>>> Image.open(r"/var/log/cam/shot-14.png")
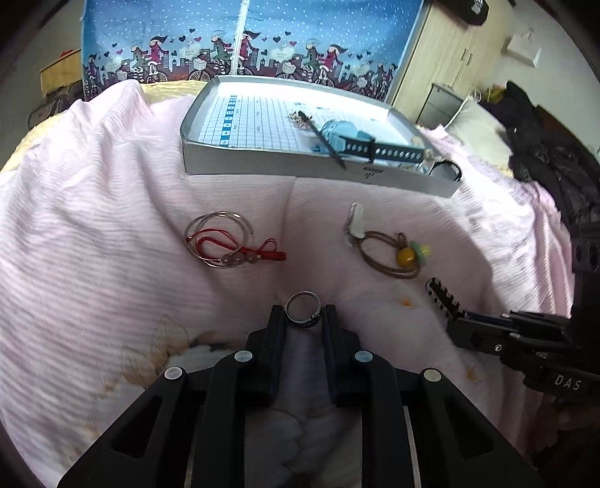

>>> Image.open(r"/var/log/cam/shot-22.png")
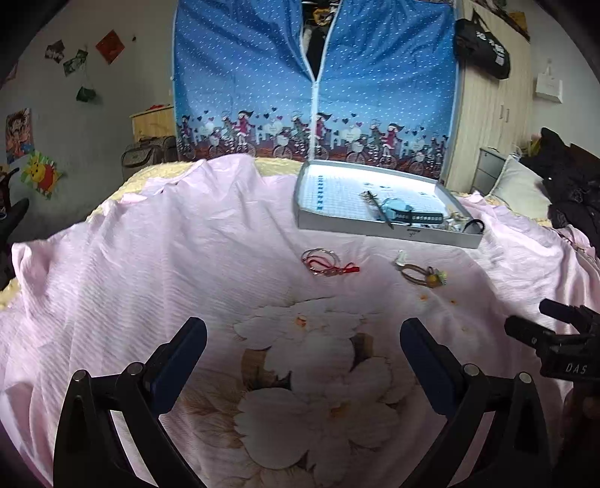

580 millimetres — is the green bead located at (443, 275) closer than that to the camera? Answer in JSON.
{"answer": true}

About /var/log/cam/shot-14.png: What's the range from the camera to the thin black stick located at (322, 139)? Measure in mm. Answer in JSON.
{"answer_mm": 207}

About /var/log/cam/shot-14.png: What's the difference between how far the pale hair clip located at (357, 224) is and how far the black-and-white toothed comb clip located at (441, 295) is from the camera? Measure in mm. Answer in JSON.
{"answer_mm": 51}

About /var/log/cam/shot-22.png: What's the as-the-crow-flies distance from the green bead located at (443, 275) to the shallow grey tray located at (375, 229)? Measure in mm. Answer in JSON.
{"answer_mm": 125}

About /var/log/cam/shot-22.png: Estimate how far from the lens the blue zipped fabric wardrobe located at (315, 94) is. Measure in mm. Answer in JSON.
{"answer_mm": 887}

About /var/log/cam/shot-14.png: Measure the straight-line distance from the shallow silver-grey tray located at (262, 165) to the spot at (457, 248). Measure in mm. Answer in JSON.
{"answer_mm": 213}

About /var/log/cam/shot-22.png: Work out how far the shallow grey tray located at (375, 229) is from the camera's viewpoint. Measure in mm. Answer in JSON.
{"answer_mm": 335}

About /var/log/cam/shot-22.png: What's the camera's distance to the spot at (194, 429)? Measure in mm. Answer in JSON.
{"answer_mm": 83}

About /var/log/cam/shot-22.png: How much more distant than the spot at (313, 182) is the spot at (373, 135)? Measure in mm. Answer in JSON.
{"answer_mm": 501}

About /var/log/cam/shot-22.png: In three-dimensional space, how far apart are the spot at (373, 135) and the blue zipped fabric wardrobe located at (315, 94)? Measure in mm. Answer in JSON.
{"answer_mm": 345}

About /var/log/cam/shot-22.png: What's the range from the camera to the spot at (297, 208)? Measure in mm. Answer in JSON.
{"answer_mm": 335}

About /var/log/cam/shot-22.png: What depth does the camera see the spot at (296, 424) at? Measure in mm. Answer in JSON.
{"answer_mm": 98}

